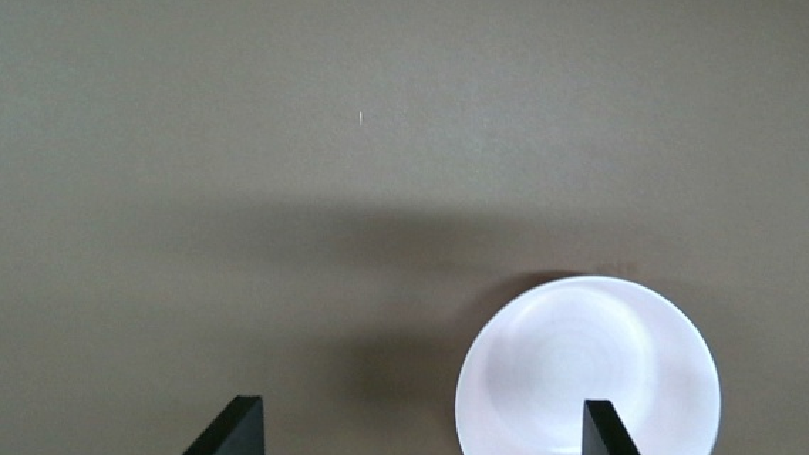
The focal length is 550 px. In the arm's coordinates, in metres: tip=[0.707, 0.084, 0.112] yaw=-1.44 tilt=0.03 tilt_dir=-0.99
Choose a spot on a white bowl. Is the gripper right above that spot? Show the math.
White bowl: at (579, 339)
Spot straight below the gripper: (434, 305)
Gap right in the picture ≈ 0.075 m
Gap up in the picture ≈ -0.020 m
Picture right, in the arm's axes = (cos(yaw), sin(yaw)) = (cos(-1.44), sin(-1.44)) = (0.130, -0.991)
Picture up, in the arm's axes = (-sin(yaw), cos(yaw)) = (0.991, 0.130)
Move = gap right * picture right + gap up * picture up = 0.075 * (0.130, -0.991) + (-0.020) * (0.991, 0.130) = (-0.010, -0.077) m
New position = tip + move = (0.707, 0.084) + (-0.010, -0.077) = (0.697, 0.007) m
Distance to move = sqrt((-0.010)^2 + (-0.077)^2) = 0.078 m
Lined up (within 0.02 m)? 0.078 >= 0.02, so no
